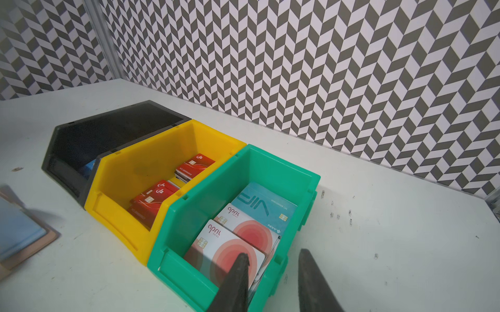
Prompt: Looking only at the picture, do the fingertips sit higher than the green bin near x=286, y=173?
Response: No.

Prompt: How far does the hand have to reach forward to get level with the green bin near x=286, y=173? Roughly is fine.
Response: 17 centimetres.

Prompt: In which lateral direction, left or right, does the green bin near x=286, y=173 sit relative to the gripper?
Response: Right.

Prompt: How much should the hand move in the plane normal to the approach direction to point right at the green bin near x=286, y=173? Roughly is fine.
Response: 4 centimetres right; 4 centimetres down.

